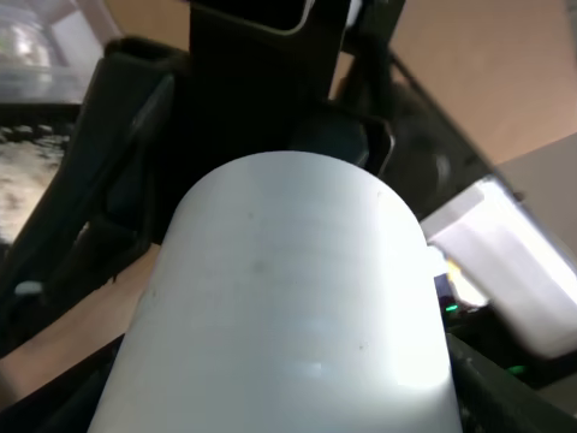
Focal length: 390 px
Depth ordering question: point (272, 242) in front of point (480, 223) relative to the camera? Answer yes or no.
Yes.
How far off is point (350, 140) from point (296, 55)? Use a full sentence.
The straight-line distance between point (296, 55) and point (350, 140) is 2.9 cm.
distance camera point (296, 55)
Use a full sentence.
The z-distance from the camera to point (296, 55) is 11.3 cm.
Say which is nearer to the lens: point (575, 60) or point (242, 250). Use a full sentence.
The nearer to the camera, of point (575, 60) and point (242, 250), is point (242, 250).
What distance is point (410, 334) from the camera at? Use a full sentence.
Point (410, 334) appears at a camera distance of 7.0 cm.
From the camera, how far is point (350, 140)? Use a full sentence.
From the lens, point (350, 140) is about 11.6 cm away.
